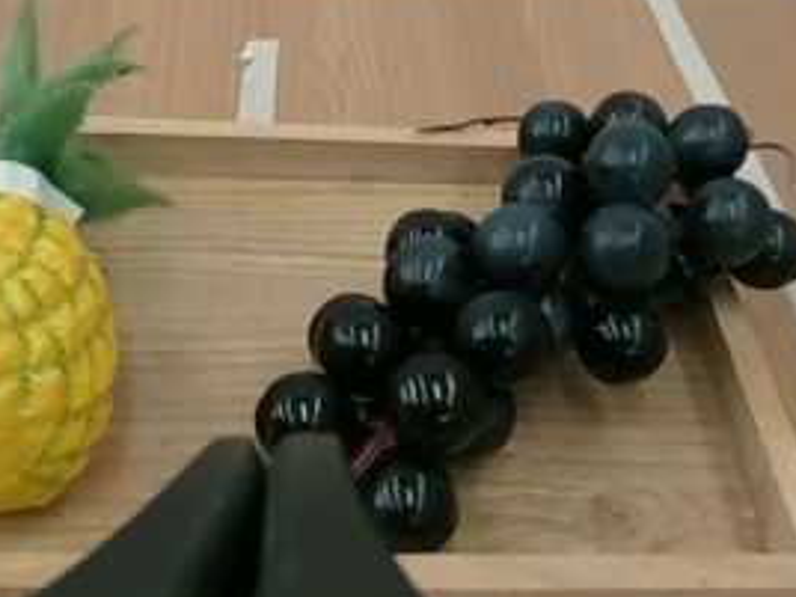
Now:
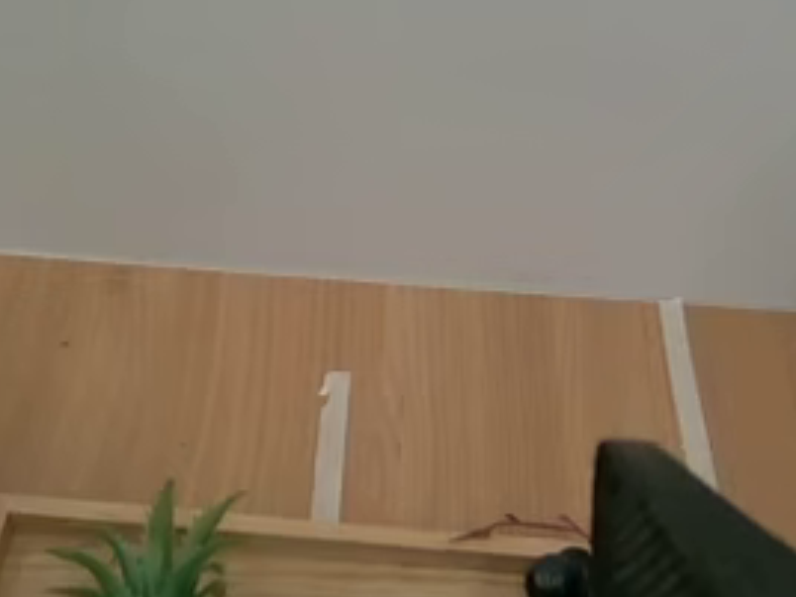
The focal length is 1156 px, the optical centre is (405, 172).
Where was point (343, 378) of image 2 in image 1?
[269, 44]
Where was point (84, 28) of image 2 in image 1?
out of view
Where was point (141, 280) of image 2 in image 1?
out of view
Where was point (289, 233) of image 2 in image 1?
out of view
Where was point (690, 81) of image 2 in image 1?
out of view
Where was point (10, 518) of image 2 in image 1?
out of view
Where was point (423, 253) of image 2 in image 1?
out of view
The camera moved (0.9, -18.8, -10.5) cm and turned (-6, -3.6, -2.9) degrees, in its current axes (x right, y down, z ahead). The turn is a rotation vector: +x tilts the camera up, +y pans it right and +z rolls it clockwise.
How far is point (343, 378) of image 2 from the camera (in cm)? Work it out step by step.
Same point in image 1: (269, 44)
Lens distortion: small
Corrected for the turn = (269, 44) rotated by (6, 3.6, 2.9) degrees = (350, -84)
Parallax in y = -84 - 378 = -462 px
Pixels from centre = -84 - 172 = -256 px
Depth = (focal length · move down - pixels from centre · move ahead) / parallax = (1156 · (-18.8) - (-256) · (-10.5)) / (-462) = (-21732.8 - 2688) / (-462) = -24420.8 / (-462) = 52.9 cm
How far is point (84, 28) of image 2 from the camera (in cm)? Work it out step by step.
Same point in image 1: out of view, so can't triangulate
Depth by eye ≈ 48.3 cm
